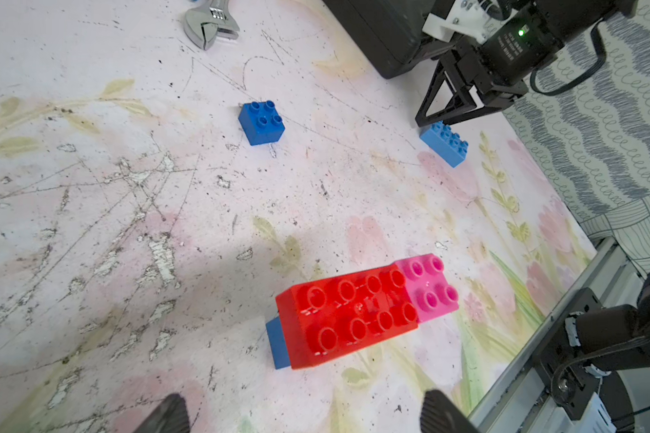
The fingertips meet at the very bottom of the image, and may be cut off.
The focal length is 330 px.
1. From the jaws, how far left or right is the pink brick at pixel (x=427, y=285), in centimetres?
Right 6.5cm.
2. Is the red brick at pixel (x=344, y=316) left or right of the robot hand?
Right.
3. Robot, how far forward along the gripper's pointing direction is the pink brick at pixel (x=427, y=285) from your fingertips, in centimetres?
8.0cm.
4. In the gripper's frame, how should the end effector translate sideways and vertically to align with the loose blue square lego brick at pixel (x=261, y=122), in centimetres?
Left 4.0cm; up 3.1cm.
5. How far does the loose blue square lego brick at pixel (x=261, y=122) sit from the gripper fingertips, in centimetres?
25.2cm.
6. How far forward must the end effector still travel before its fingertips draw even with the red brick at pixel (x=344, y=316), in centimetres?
5.1cm.
